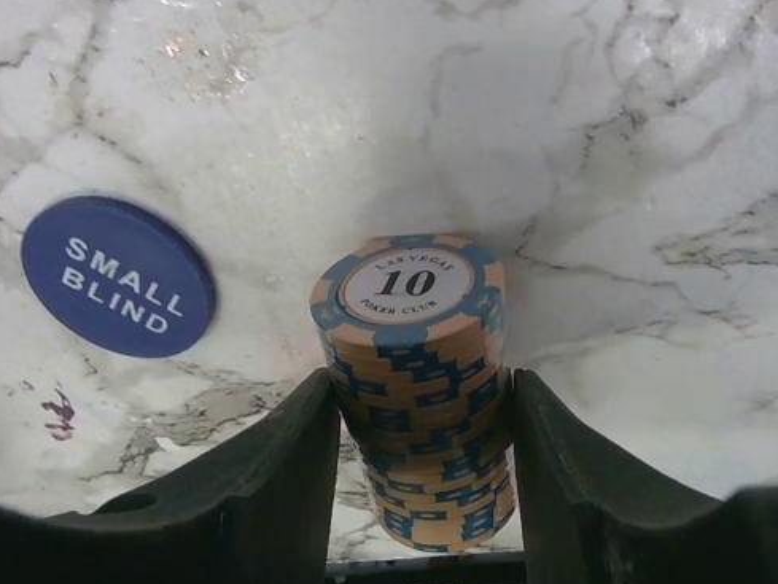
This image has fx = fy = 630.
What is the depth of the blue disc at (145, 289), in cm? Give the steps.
True size ~ 4.9 cm
Opposite edges: (26, 230), (211, 322)
Size in the image = sqrt((211 - 26)**2 + (322 - 230)**2) = 207 px
Depth = focal length * true size / size in the image = 630 * 4.9 / 207 = 14.9 cm
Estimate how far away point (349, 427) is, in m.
0.141
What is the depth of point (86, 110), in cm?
13.3
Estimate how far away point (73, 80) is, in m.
0.129
